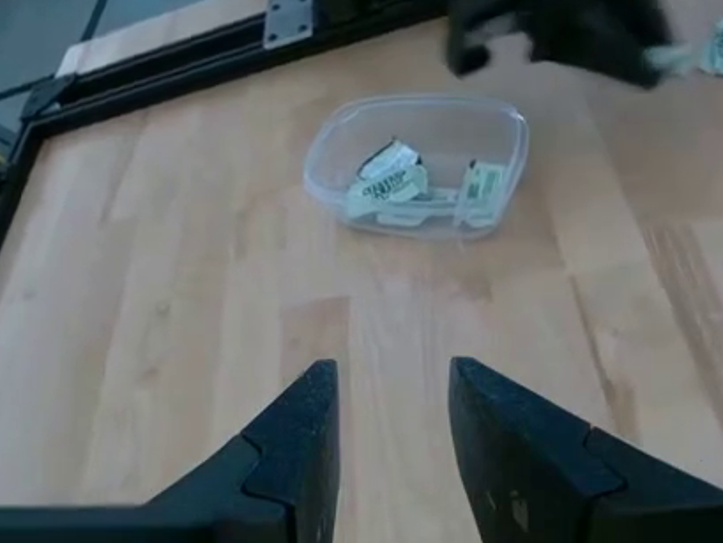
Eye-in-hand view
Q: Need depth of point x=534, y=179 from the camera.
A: 40.0 cm
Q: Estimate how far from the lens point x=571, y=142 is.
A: 40.8 cm
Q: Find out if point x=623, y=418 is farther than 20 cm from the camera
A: Yes
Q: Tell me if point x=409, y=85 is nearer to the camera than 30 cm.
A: No
